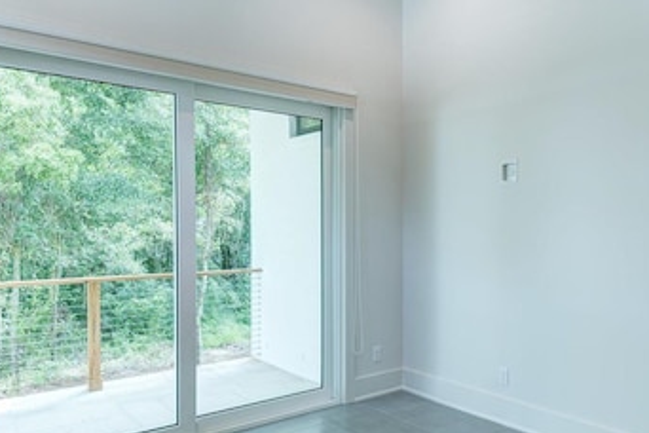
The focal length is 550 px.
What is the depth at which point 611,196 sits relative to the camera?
9.48ft

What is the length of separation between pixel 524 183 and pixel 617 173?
25.3 inches

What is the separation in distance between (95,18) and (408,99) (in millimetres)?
2229

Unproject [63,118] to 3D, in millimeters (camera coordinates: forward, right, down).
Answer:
(3231, -1385, -521)

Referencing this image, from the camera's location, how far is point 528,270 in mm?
3379

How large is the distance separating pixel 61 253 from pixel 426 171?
248 cm

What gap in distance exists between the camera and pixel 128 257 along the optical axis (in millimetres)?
3417

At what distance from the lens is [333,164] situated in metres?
4.17

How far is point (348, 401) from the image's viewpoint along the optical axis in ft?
13.4

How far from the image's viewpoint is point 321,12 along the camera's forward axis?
13.2ft

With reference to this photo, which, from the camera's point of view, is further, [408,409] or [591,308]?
[408,409]

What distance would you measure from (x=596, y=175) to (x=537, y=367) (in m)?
1.26

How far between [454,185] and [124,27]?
90.8 inches

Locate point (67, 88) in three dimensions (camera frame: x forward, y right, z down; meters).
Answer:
(3.24, -1.37, -0.69)

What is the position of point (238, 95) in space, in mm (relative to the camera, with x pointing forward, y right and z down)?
(3766, -542, -786)

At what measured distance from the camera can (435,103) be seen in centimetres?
411

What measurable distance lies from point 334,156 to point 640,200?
7.10ft

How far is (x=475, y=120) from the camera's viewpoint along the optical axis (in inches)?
149

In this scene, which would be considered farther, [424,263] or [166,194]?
[424,263]

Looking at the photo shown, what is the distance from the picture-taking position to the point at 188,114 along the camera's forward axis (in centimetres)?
353
